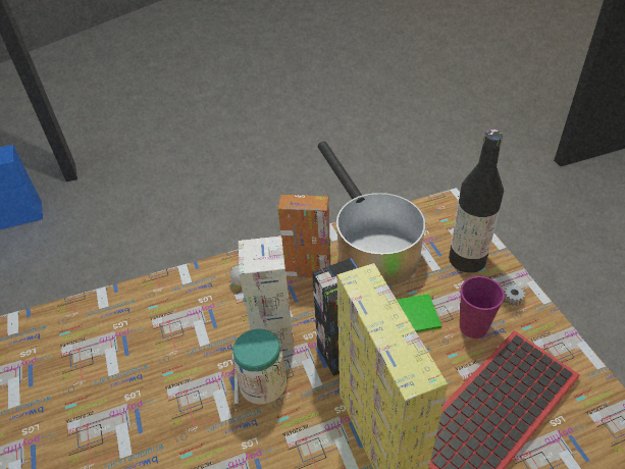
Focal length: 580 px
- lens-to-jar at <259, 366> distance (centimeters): 87
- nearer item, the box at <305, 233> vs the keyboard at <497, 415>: keyboard
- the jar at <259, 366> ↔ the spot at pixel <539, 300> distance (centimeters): 55
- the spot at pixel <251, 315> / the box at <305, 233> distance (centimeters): 19
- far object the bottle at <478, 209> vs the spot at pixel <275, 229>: spot at pixel <275, 229>
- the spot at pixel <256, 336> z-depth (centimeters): 91
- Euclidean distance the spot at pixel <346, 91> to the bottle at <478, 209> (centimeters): 199
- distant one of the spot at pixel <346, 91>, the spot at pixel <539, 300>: spot at pixel <346, 91>
